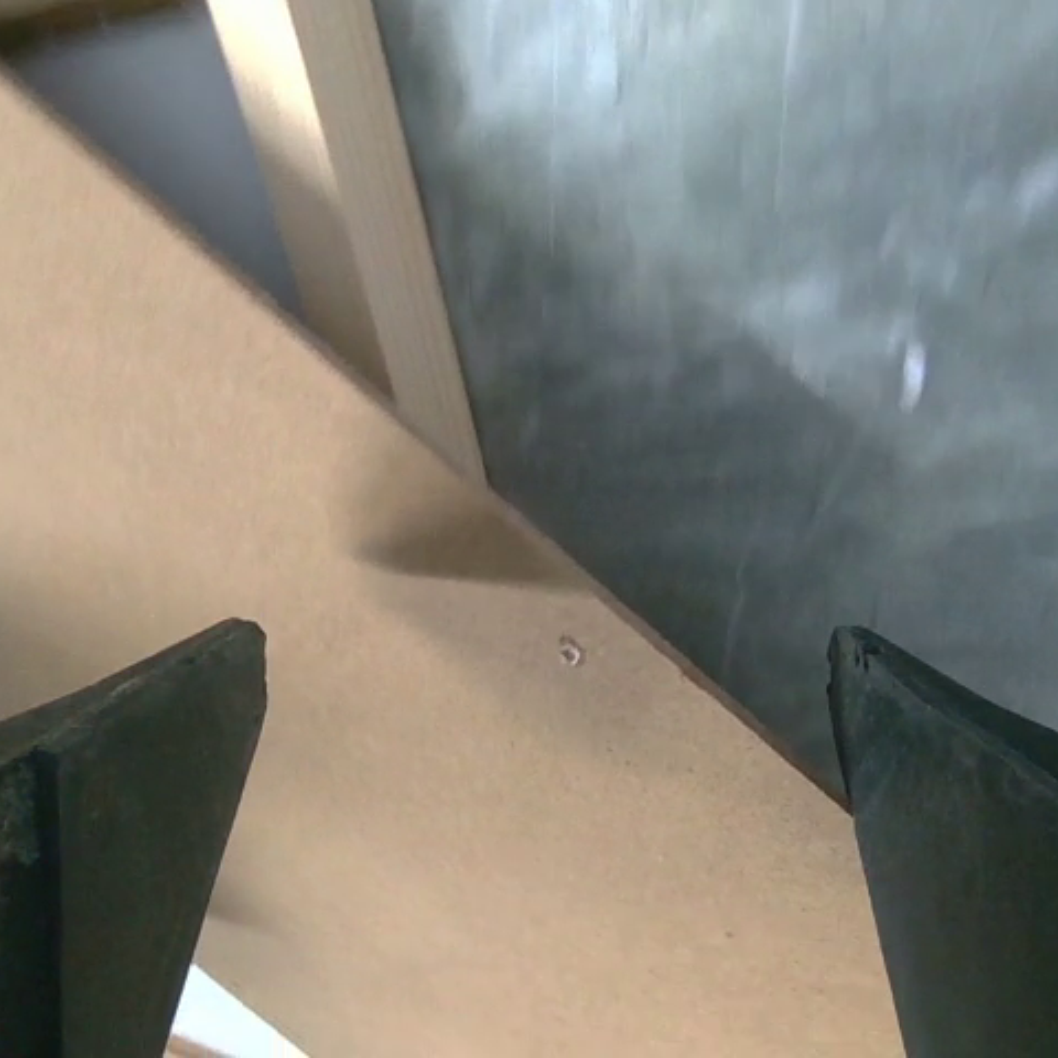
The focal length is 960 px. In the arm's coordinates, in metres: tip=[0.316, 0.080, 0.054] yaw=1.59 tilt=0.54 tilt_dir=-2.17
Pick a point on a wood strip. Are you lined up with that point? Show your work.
Wood strip: at (303, 49)
Spot straight below the gripper: (654, 506)
Error right in the image ≈ -0.050 m
Error up in the image ≈ 0.080 m
Image right, in the arm's axes = (cos(yaw), sin(yaw)) = (cos(1.59), sin(1.59)) = (-0.019, 1.000)
Image up, in the arm's axes = (-sin(yaw), cos(yaw)) = (-1.000, -0.019)
Move = error right × image right + error up × image up = -0.050 × (-0.019, 1.000) + 0.080 × (-1.000, -0.019) = (-0.079, -0.052) m
New position = tip + move = (0.316, 0.080) + (-0.079, -0.052) = (0.237, 0.028) m
Length of the move = √((-0.079)² + (-0.052)²) = 0.095 m
Lined up (within 0.02 m)? 0.095 ≥ 0.02, so no
